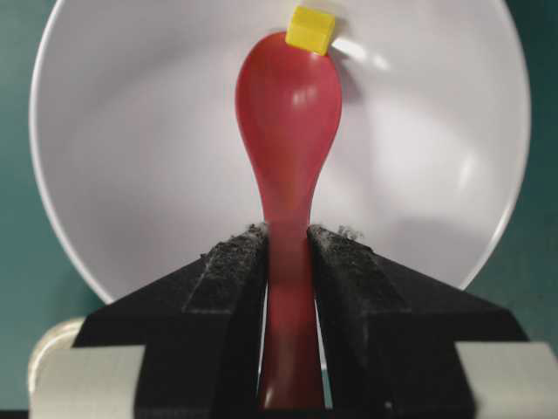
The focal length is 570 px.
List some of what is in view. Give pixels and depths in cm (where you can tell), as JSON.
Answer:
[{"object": "scoop", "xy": [288, 113]}, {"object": "bowl", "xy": [131, 131], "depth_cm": 22.4}, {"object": "yellow block", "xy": [310, 29], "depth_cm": 19.5}]

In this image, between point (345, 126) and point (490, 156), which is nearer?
point (490, 156)

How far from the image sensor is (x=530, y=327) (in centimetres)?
25.2

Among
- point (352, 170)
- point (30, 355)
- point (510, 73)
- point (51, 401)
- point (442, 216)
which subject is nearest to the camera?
point (51, 401)

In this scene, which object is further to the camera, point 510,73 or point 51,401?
point 510,73

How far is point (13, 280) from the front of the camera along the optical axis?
0.917ft

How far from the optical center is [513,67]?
169 mm

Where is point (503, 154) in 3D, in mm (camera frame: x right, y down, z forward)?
(72, -20, 179)

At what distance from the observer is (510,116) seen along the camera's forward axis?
6.91 inches

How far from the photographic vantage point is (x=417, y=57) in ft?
0.68

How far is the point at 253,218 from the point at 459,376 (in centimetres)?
17.2

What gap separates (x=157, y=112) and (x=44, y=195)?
58mm

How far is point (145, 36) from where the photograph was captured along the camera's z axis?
0.21 meters

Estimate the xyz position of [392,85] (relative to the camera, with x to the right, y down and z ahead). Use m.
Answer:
(0.046, -0.052, 0.221)

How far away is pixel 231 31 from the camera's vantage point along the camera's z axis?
0.23m

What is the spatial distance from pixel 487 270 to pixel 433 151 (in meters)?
0.07

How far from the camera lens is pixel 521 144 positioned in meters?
0.17
